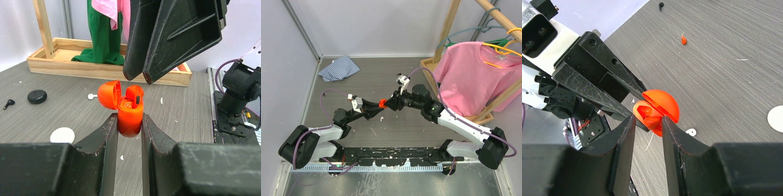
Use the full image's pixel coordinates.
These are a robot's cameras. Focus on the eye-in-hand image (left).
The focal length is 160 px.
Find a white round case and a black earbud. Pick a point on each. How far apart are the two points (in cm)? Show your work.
White round case: pixel (62, 135), depth: about 34.3 cm
Black earbud: pixel (8, 103), depth: about 41.9 cm
Gap in the image plane: about 19.0 cm
Depth gap = 41.9 - 34.3 = 7.6 cm
Distance = sqrt(gap in the image plane^2 + depth gap^2) = sqrt(19.0^2 + 7.6^2) = 20.5 cm
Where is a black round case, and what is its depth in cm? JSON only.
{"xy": [37, 96], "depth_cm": 43.3}
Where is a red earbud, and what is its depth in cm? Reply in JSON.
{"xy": [134, 93], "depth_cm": 12.5}
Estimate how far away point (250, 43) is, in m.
0.640
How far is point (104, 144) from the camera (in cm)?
7.8
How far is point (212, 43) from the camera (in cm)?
14.1
